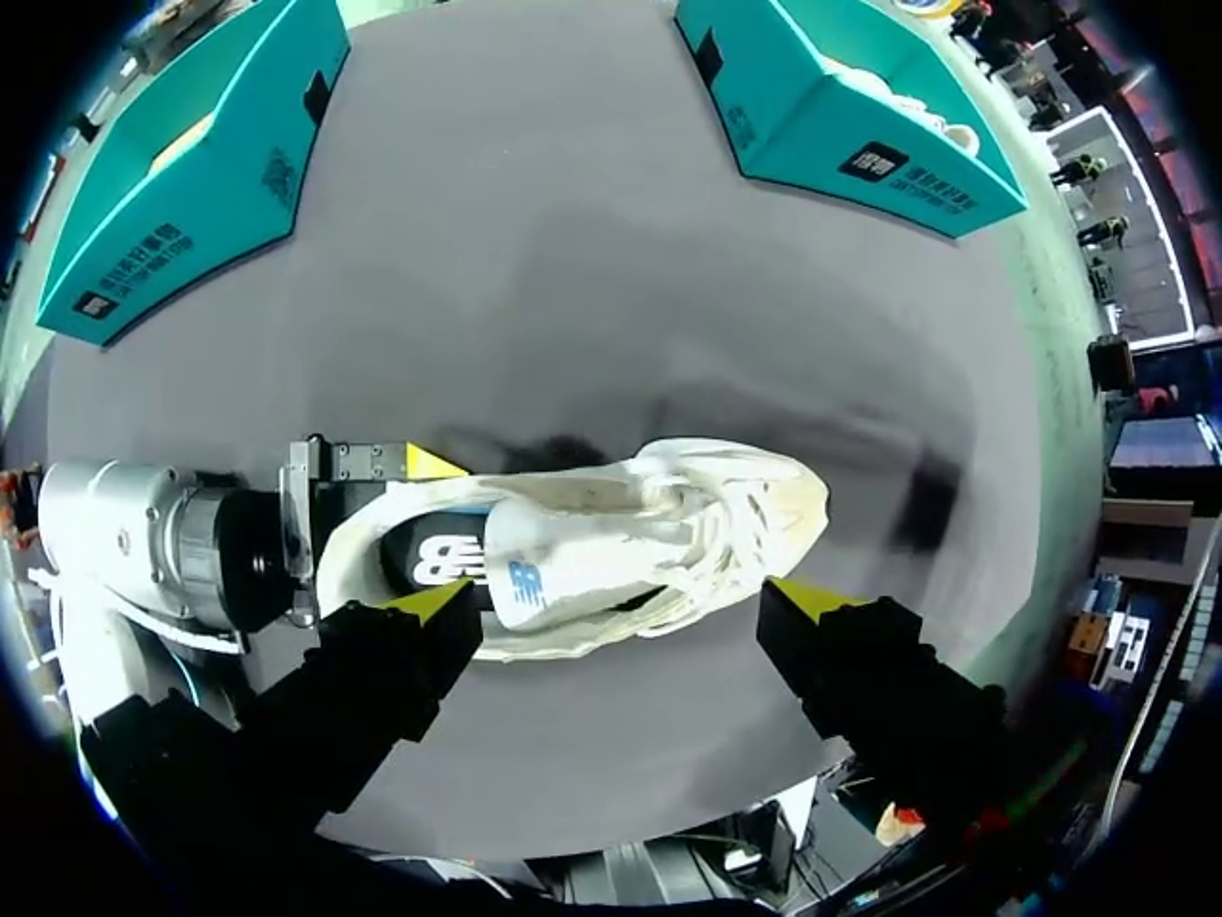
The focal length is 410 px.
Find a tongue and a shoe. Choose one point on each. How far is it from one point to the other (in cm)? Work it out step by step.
Tongue: pixel (558, 564), depth ≈ 17.1 cm
Shoe: pixel (604, 554), depth ≈ 17.6 cm
Gap in the image plane ≈ 2.0 cm
Depth gap = 17.6 - 17.1 = 0.5 cm
Distance = √(gap in the image plane² + depth gap²) = √(2.0² + 0.5²) = 2.1 cm
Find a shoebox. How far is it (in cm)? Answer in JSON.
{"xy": [804, 128], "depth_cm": 21.5}
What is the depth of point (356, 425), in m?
0.229
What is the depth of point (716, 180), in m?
0.284
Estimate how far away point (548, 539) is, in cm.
17.3
